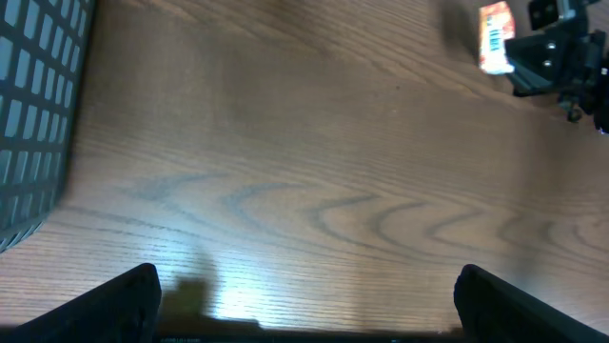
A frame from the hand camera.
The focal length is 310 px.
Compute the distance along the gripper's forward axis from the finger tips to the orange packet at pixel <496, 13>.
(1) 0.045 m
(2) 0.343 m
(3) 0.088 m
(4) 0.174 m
2
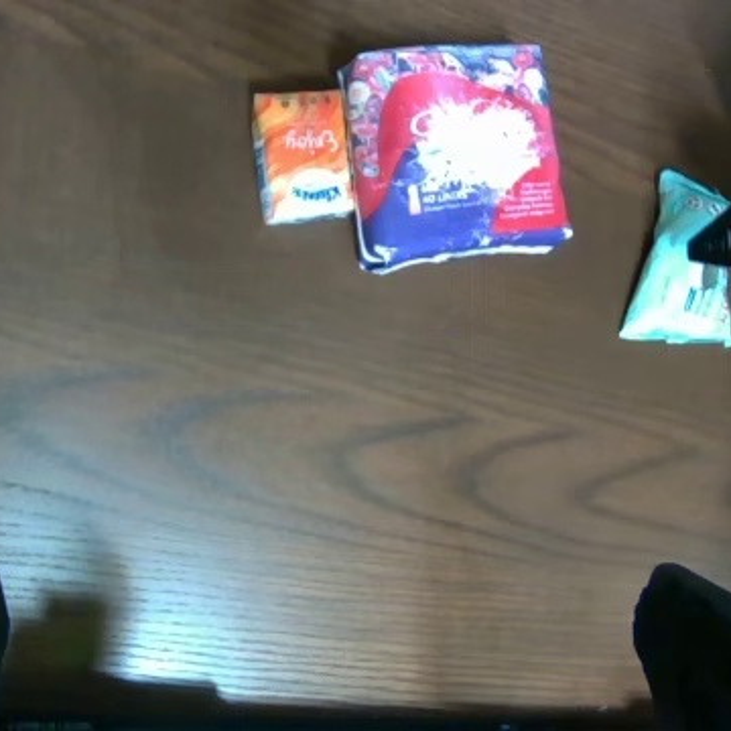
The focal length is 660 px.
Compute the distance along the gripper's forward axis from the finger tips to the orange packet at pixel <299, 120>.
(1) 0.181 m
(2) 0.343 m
2
